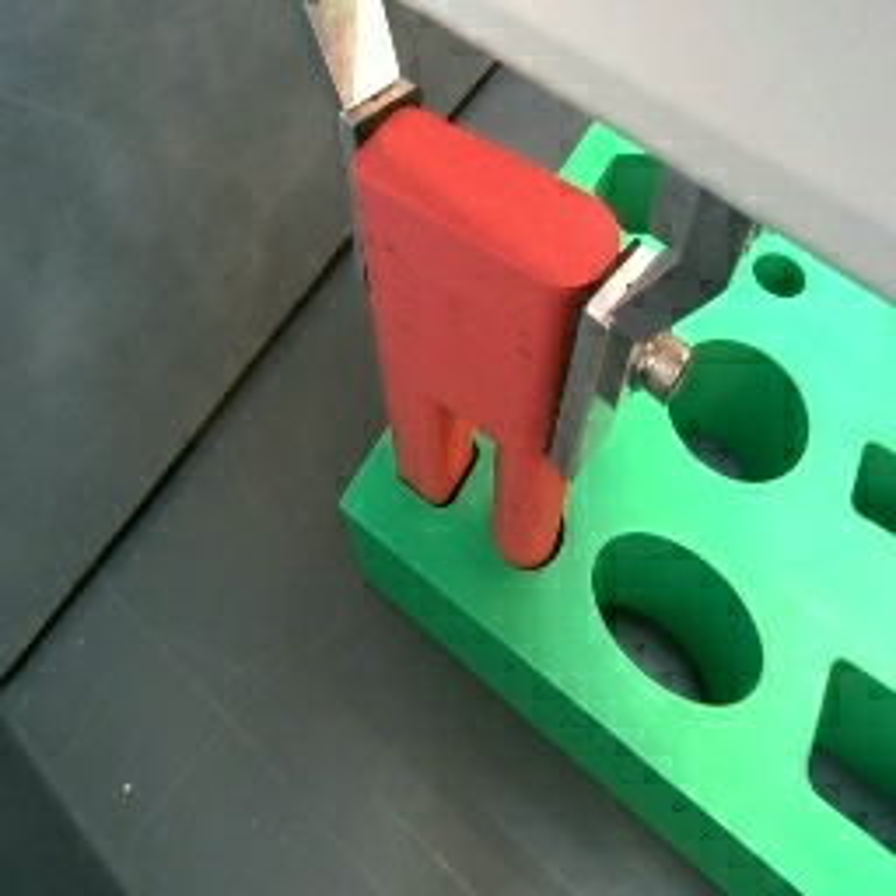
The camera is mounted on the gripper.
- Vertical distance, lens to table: 227 millimeters.
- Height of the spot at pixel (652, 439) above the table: 49 millimeters.
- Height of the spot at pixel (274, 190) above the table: 37 millimeters.
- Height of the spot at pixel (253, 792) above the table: 0 millimeters.
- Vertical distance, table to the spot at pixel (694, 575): 40 millimeters.
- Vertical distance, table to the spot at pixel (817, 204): 184 millimeters.
